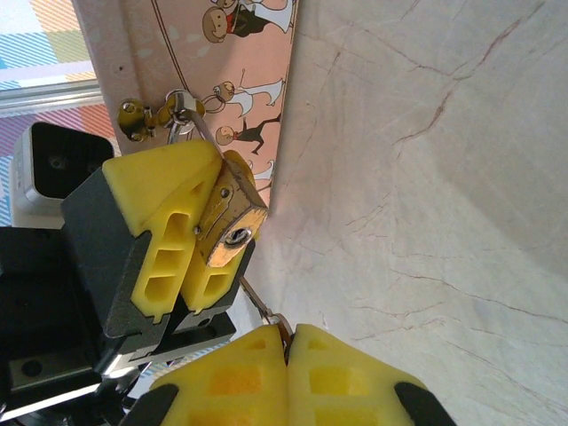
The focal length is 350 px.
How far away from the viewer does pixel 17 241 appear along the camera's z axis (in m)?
0.14

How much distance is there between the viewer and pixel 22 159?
165mm

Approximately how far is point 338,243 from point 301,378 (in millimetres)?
118

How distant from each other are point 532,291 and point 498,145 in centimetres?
3.9

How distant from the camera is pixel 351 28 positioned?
0.13m

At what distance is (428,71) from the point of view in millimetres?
102

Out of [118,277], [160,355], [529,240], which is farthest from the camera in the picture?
[160,355]

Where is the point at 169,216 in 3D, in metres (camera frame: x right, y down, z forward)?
(-0.035, 0.001, 0.112)

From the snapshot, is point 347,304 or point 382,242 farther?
point 347,304

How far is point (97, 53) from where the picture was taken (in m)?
0.13

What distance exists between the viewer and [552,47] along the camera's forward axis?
0.237 feet

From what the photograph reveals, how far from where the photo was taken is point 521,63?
7.8 centimetres

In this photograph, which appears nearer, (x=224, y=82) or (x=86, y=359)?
(x=86, y=359)

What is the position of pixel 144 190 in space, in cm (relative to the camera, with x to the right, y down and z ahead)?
(-4.4, -0.8, 11.2)

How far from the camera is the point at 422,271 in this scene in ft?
0.42

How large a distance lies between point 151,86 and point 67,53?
70.7 centimetres

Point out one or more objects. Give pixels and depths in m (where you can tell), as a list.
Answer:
- key (257,299)
- padlock (232,206): 0.115 m
- pink tin (257,81): 0.170 m

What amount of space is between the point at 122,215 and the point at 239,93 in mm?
90
